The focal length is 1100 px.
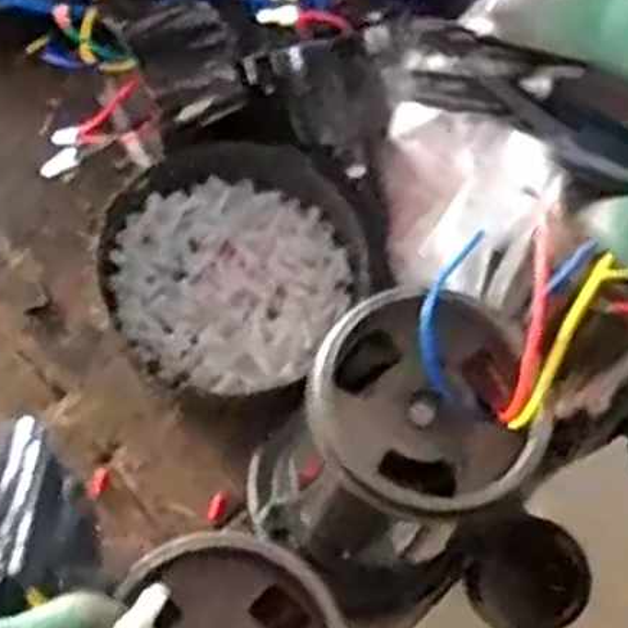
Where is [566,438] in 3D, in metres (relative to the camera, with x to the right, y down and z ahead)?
(0.129, 0.063, 0.581)

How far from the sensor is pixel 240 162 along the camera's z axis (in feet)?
2.012

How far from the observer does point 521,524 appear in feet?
1.800

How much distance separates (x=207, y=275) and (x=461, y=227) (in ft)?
0.470

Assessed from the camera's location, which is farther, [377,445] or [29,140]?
[29,140]

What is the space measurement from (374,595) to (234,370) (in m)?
0.134

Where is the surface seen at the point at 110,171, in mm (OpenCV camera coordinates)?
(-122, -85, 648)

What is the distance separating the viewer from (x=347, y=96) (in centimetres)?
59.8

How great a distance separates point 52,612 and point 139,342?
0.975ft

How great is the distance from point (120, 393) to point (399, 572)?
0.569 ft

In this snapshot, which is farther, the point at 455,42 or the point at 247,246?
the point at 247,246

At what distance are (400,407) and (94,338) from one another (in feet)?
0.739

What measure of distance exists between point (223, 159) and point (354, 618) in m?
0.255

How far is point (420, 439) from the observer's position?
1.419 feet

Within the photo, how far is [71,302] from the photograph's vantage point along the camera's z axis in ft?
1.985

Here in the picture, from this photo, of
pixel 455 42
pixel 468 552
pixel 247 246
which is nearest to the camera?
pixel 455 42

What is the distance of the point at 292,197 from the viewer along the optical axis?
0.628m

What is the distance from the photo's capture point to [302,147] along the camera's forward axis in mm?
605

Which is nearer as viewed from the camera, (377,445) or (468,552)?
(377,445)

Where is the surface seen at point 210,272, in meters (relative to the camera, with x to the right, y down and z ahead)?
(-0.059, -0.024, 0.620)

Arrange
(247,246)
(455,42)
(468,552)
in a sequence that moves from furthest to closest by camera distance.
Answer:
(247,246) > (468,552) > (455,42)

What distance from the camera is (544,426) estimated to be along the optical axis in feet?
1.365

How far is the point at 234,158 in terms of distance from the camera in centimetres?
61.2
